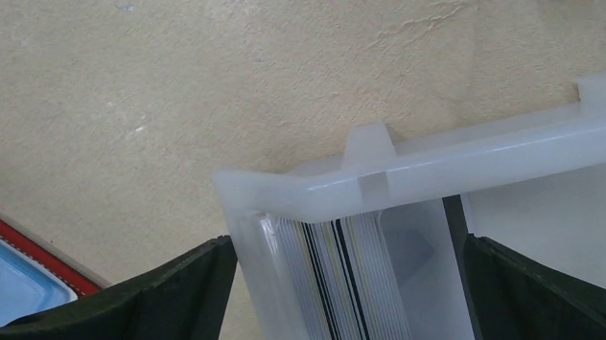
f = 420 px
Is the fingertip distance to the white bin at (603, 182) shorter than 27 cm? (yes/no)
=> yes
